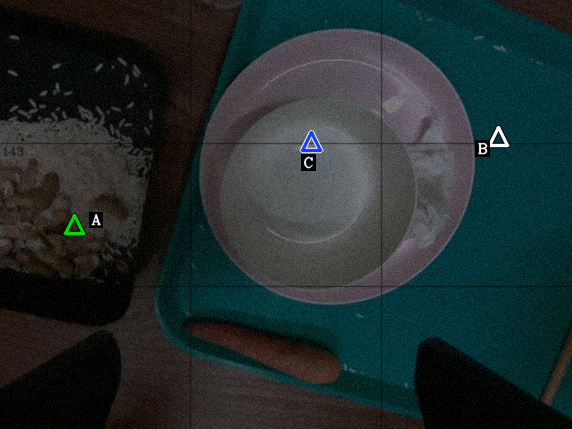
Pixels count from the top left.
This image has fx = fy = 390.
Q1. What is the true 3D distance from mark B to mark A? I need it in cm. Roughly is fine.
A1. Around 31 centimetres.

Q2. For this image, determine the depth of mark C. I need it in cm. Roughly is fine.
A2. I'd estimate 27 centimetres.

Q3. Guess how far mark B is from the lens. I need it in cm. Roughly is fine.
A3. It's roughly 29 centimetres from the lens.

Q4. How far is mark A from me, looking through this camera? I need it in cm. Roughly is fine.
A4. It's 26 centimetres away.

